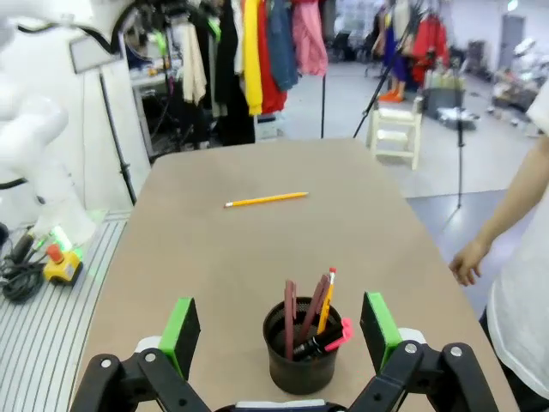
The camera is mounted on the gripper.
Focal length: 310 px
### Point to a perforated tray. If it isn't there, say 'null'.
null

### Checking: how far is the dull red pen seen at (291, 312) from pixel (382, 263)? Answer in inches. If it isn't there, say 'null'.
9.6

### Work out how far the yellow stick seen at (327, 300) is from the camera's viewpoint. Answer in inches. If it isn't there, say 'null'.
12.7

